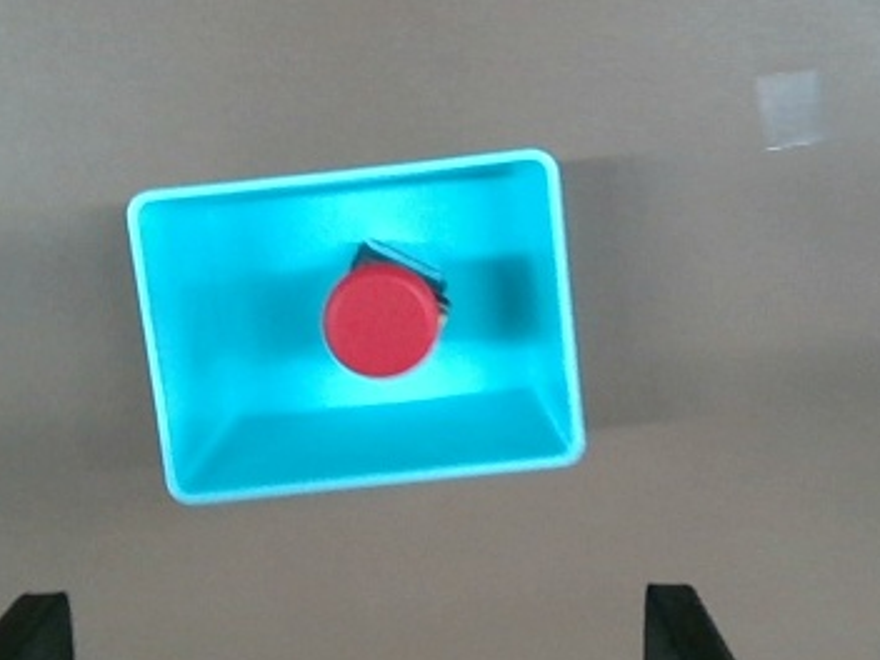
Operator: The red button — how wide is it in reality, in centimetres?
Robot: 4.0 cm
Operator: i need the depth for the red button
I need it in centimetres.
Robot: 32.8 cm
